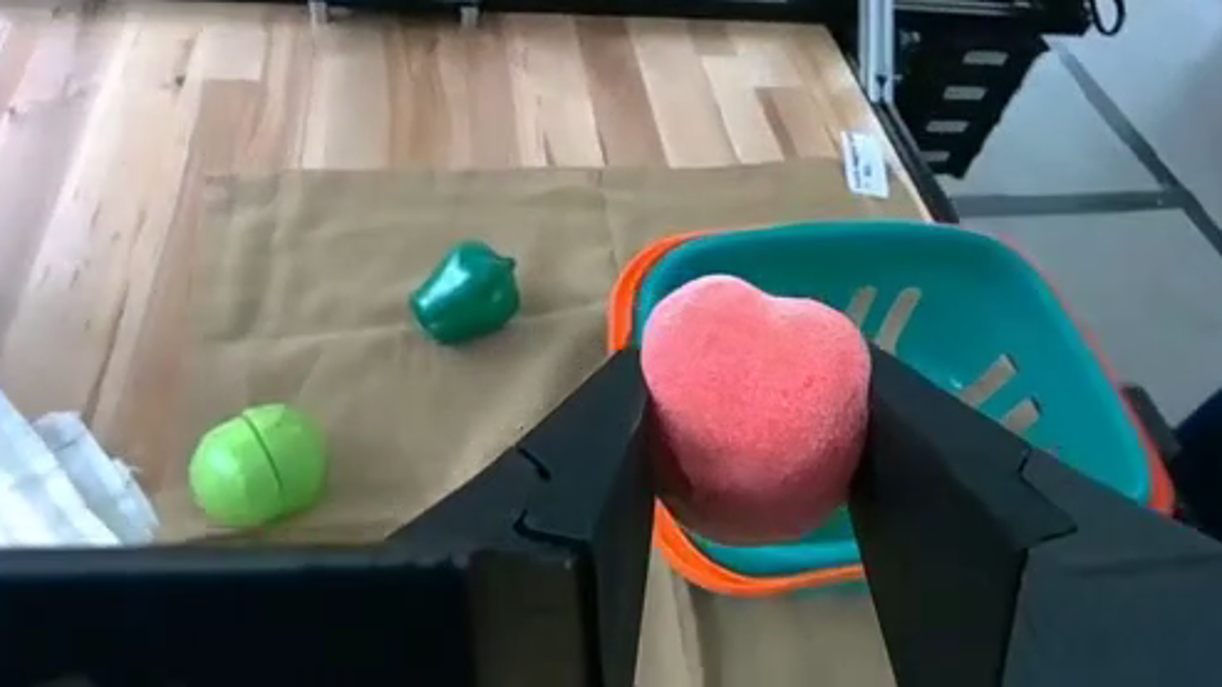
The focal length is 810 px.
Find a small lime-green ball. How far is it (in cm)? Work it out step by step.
Position in the image: (261, 460)
Endpoints: (240, 414), (276, 517)
Size in the image = √((276 - 240)² + (517 - 414)²) = 109 px
Actual size ≈ 4.6 cm
Distance from the camera = focal length × actual size / size in the image = 810 × 4.6 / 109 = 34.2 cm
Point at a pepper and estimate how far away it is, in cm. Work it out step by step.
Position in the image: (464, 301)
Endpoints: (430, 334), (506, 258)
Size in the image = √((506 - 430)² + (334 - 258)²) = 107 px
Actual size ≈ 5.4 cm
Distance from the camera = focal length × actual size / size in the image = 810 × 5.4 / 107 = 40.9 cm
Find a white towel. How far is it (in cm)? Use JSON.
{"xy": [1, 484], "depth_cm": 32.1}
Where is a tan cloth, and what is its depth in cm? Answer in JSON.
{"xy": [320, 241], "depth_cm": 45.8}
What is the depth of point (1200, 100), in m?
2.587
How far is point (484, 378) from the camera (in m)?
0.418
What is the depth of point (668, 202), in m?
0.531
